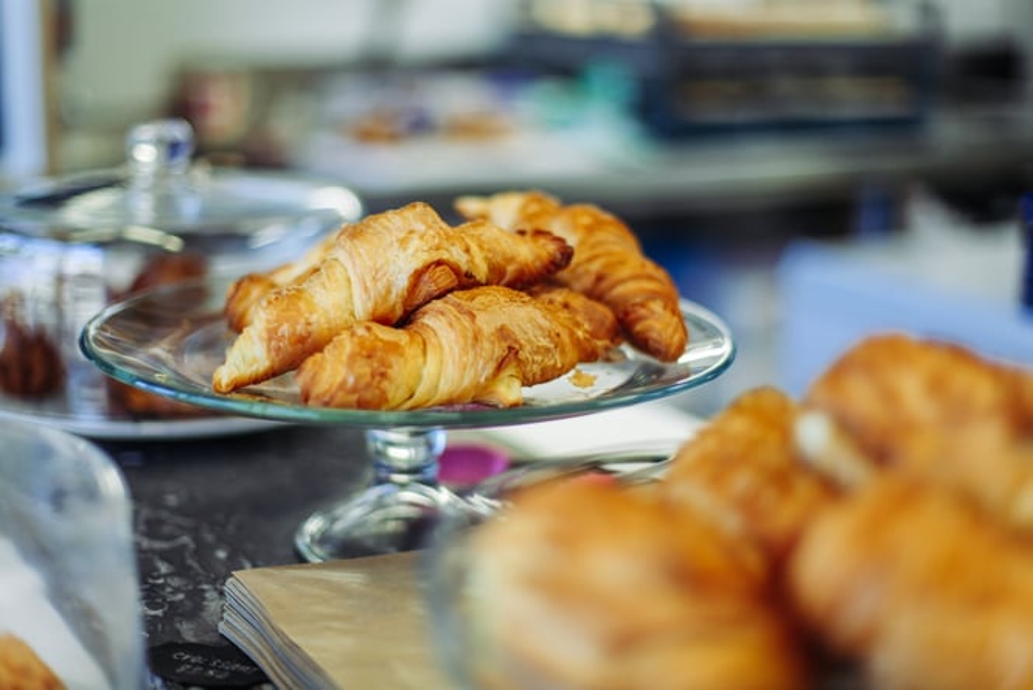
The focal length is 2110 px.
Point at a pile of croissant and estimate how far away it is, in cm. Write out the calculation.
Location: (449, 303)
Edge pixels: (230, 327), (668, 275)
Span in pixels = √((668 - 230)² + (327 - 275)²) = 441 px
True span ≈ 19.5 cm
Depth = focal length × true span / span in pixels = 2110 × 19.5 / 441 = 93.3 cm
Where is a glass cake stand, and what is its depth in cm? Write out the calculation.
Location: (396, 442)
Edge pixels: (84, 353), (713, 376)
Span in pixels = √((713 - 84)² + (376 - 353)²) = 629 px
True span ≈ 29.8 cm
Depth = focal length × true span / span in pixels = 2110 × 29.8 / 629 = 100.0 cm
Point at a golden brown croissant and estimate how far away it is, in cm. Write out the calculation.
Location: (381, 285)
Edge pixels: (213, 375), (546, 232)
Span in pixels = √((546 - 213)² + (375 - 232)²) = 362 px
True span ≈ 16.0 cm
Depth = focal length × true span / span in pixels = 2110 × 16.0 / 362 = 93.3 cm
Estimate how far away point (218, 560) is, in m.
0.996
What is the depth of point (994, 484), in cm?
69.6
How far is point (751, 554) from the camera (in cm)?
69.1
